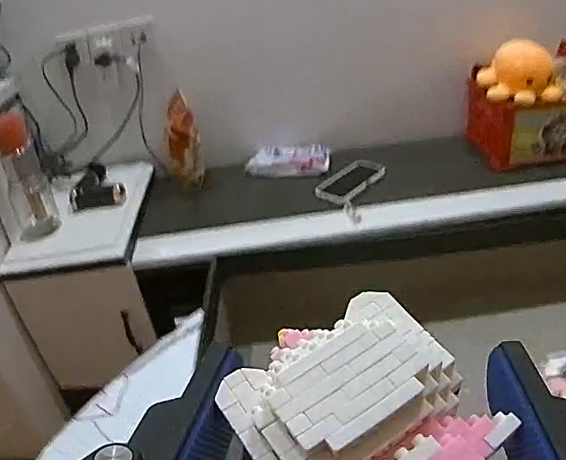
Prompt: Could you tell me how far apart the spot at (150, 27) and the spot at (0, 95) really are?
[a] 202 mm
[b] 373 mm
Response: b

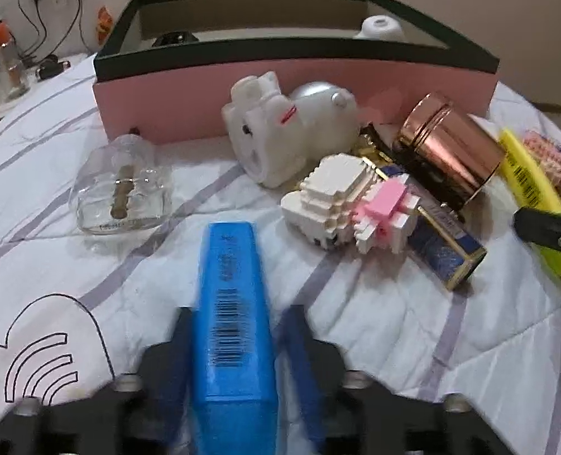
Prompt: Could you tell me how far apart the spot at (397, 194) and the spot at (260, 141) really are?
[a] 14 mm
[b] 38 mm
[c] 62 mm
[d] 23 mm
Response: c

